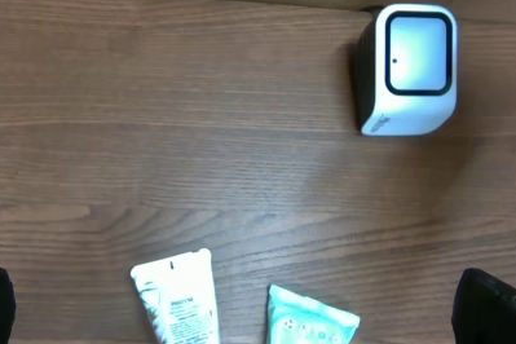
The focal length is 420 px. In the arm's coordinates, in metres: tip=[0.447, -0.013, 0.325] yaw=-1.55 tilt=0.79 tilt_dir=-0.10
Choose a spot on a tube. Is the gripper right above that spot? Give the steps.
Tube: pixel (175, 278)
Going straight down, the gripper lands at: (181, 286)
Offset right in the image ≈ -0.007 m
Offset up in the image ≈ 0.007 m
Image right, in the arm's axes = (cos(yaw), sin(yaw)) = (cos(-1.55), sin(-1.55)) = (0.021, -1.000)
Image up, in the arm's axes = (-sin(yaw), cos(yaw)) = (1.000, 0.021)
Move = offset right × image right + offset up × image up = -0.007 × (0.021, -1.000) + 0.007 × (1.000, 0.021) = (0.007, 0.007) m
Target = tip + move = (0.447, -0.013) + (0.007, 0.007) = (0.454, -0.006) m
Length of the move = √(0.007² + 0.007²) = 0.010 m
Lined up (within 0.02 m)? 0.010 < 0.02, so yes
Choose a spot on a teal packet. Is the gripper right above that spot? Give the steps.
Teal packet: pixel (312, 329)
Going straight down, the gripper lands at: (181, 286)
Offset right in the image ≈ 0.122 m
Offset up in the image ≈ -0.036 m
Image right, in the arm's axes = (cos(yaw), sin(yaw)) = (cos(-1.55), sin(-1.55)) = (0.021, -1.000)
Image up, in the arm's axes = (-sin(yaw), cos(yaw)) = (1.000, 0.021)
Move = offset right × image right + offset up × image up = 0.122 × (0.021, -1.000) + (-0.036) × (1.000, 0.021) = (-0.033, -0.123) m
Target = tip + move = (0.447, -0.013) + (-0.033, -0.123) = (0.414, -0.136) m
Length of the move = √((-0.033)² + (-0.123)²) = 0.127 m
Lined up (within 0.02 m)? 0.127 ≥ 0.02, so no
